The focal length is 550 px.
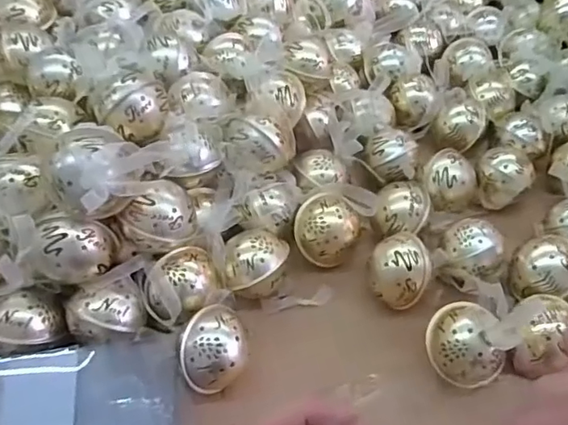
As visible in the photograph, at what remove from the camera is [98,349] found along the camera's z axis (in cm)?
39.8

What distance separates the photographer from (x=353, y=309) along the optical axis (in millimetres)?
453

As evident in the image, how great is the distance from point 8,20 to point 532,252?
21.33 inches

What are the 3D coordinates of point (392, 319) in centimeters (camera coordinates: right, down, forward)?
(9.0, 8.8, 44.5)

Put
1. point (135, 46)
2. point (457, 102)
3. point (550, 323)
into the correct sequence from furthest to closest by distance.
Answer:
point (457, 102) > point (135, 46) > point (550, 323)

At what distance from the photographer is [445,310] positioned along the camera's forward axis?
0.400m

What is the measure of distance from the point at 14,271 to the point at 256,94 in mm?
235

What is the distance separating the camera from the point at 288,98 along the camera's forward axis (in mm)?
493

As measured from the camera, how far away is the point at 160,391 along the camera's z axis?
39.2 cm

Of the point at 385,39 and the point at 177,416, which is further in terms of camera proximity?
the point at 385,39

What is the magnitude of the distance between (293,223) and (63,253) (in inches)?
6.94

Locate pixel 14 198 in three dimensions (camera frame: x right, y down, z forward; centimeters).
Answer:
(-18.8, -0.9, 40.8)

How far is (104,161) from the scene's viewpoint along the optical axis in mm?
370

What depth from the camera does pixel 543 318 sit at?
0.384m

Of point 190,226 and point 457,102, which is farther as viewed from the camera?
point 457,102

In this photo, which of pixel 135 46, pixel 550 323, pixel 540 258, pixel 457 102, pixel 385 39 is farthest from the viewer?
pixel 385 39

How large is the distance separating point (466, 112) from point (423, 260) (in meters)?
0.189

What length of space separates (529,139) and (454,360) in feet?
0.820

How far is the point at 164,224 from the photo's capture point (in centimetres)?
39.8

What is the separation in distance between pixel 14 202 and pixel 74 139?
0.244 feet

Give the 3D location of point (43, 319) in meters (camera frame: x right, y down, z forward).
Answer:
(-0.168, 0.076, 0.404)

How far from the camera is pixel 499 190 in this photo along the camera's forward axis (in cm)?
49.3

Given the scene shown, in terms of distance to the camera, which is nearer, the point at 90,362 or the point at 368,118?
the point at 90,362
